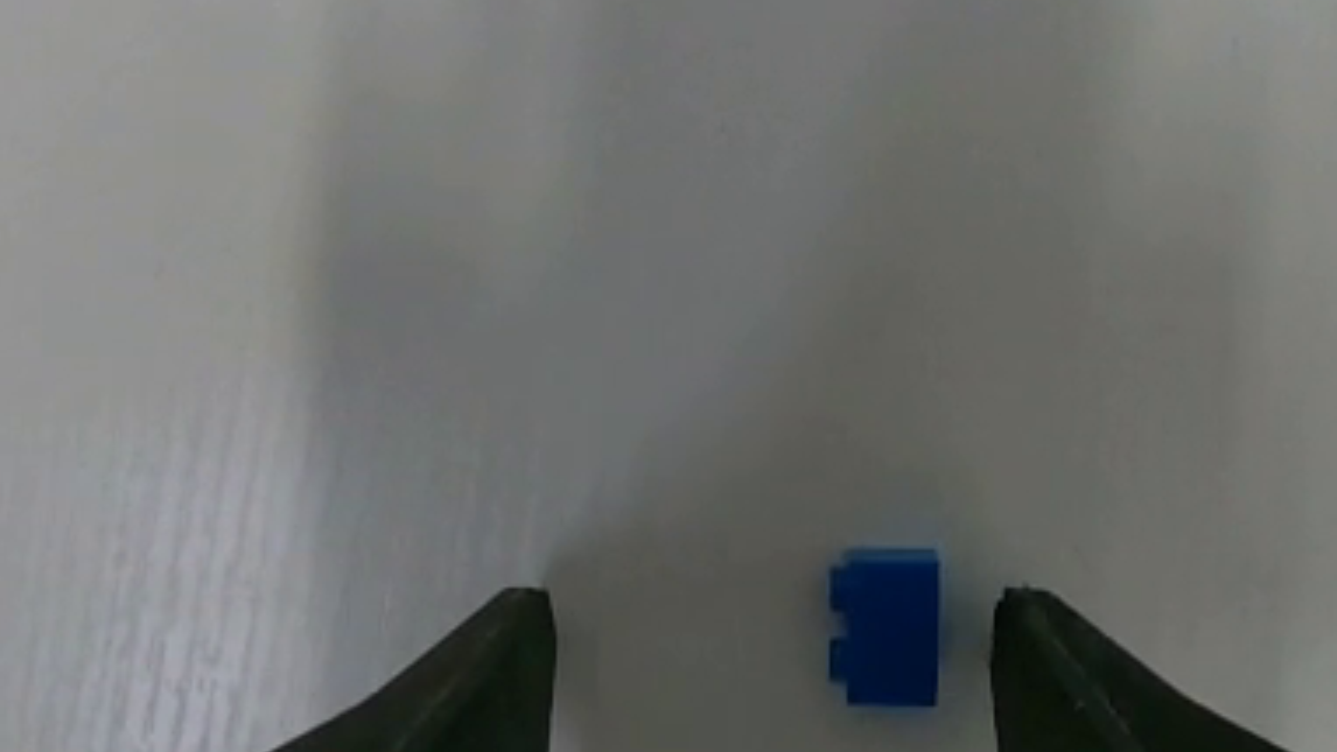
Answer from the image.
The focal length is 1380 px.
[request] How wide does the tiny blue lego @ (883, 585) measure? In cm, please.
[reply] 1.0 cm or so.
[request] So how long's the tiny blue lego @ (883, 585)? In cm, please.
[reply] Estimated 1.7 cm.
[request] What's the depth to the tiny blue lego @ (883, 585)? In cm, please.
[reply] 14.7 cm.
